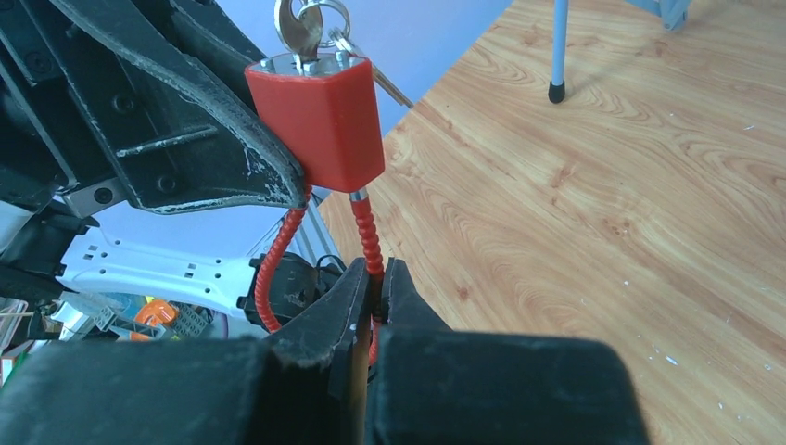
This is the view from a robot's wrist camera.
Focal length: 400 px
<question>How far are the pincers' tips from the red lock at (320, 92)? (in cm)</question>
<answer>7.8 centimetres</answer>
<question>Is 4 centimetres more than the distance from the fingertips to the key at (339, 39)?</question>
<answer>no</answer>
